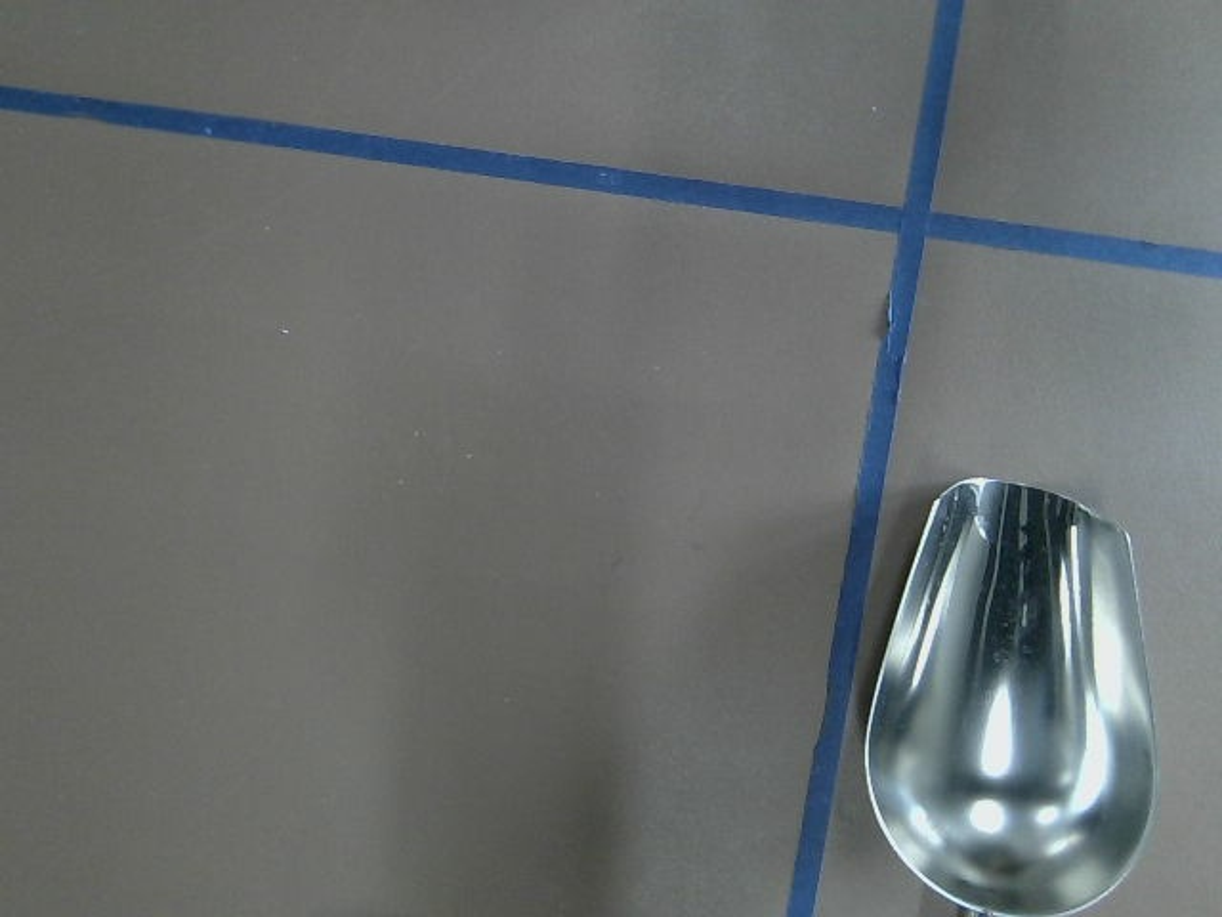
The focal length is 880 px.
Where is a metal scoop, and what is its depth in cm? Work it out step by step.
Location: (1012, 717)
Edges: (873, 697), (1150, 697)
Size in pixels = 1150 - 873 = 277 px
True size ≈ 9.8 cm
Distance from the camera = focal length · true size / size in pixels = 880 · 9.8 / 277 = 31.1 cm
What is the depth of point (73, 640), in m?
0.363
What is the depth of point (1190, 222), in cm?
33.3
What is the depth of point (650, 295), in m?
0.348
